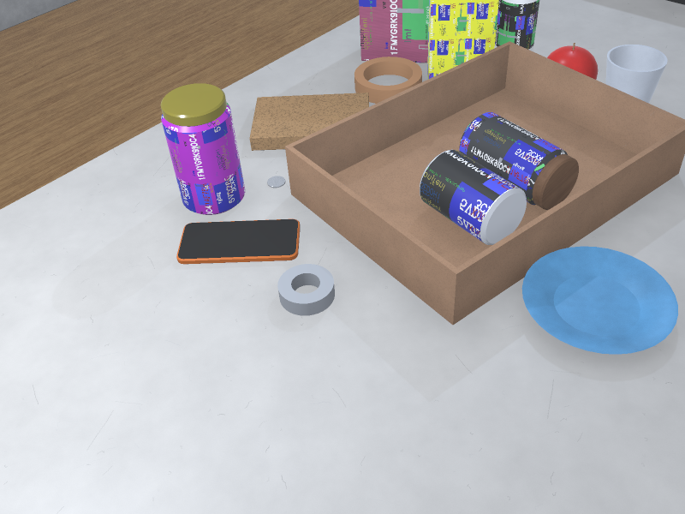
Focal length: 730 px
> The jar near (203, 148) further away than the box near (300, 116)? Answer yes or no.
No.
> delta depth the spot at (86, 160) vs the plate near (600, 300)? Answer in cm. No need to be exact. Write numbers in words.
One hundred eighty-eight centimetres.
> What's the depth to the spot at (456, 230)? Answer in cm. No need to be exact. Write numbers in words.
Eighty-eight centimetres.
